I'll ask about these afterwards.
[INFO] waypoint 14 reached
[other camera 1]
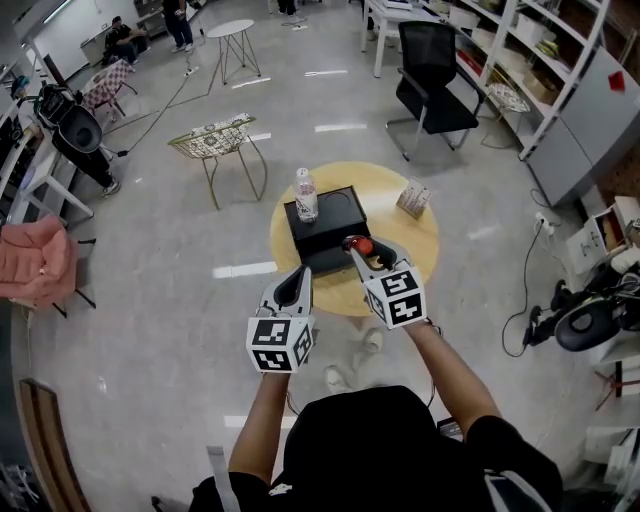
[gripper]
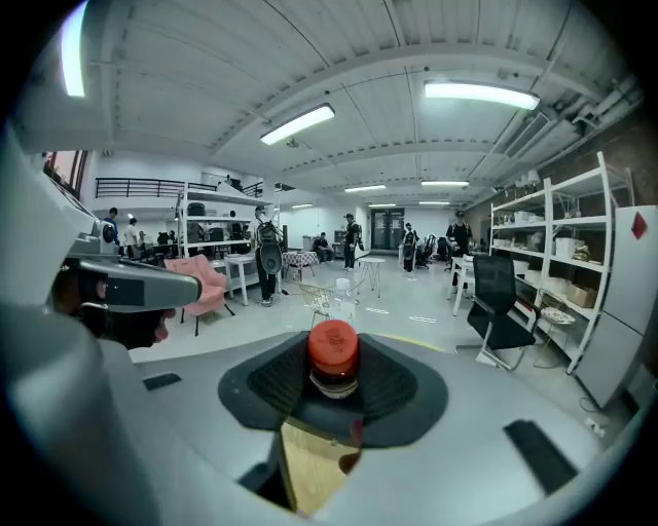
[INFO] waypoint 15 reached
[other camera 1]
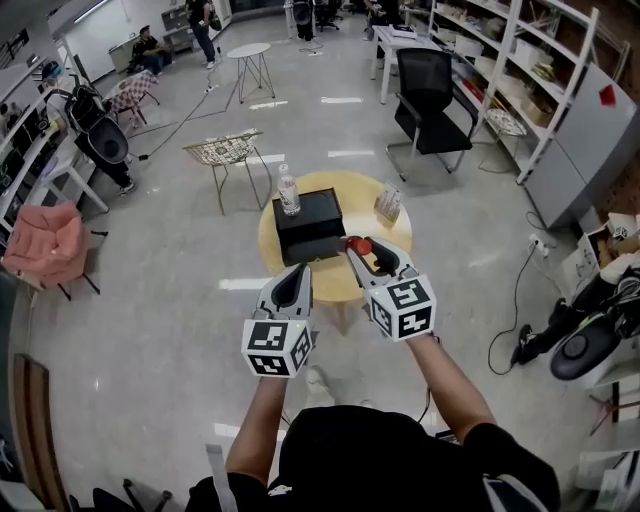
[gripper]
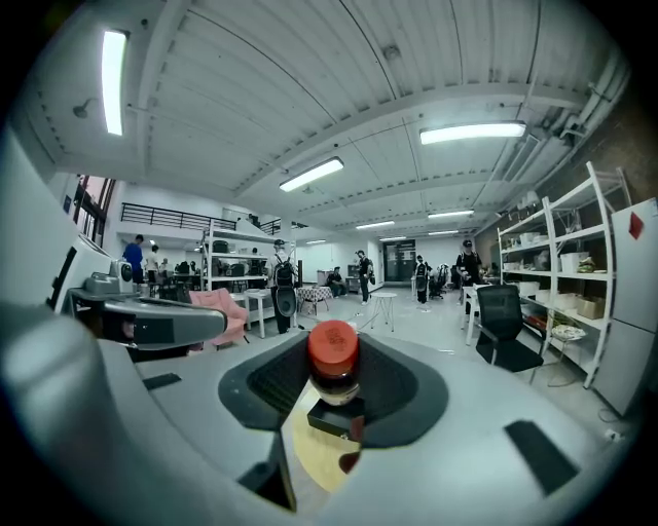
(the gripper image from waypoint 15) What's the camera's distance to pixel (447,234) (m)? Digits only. 5.00
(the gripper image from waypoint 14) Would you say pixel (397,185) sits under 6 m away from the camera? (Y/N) Y
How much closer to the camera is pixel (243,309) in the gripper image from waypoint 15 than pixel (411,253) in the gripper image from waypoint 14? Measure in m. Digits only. 2.31
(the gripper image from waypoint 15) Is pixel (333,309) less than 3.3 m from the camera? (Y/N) N
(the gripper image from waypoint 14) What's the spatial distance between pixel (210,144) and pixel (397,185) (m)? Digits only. 5.03
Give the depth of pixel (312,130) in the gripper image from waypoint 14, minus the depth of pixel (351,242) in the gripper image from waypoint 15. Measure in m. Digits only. -3.48
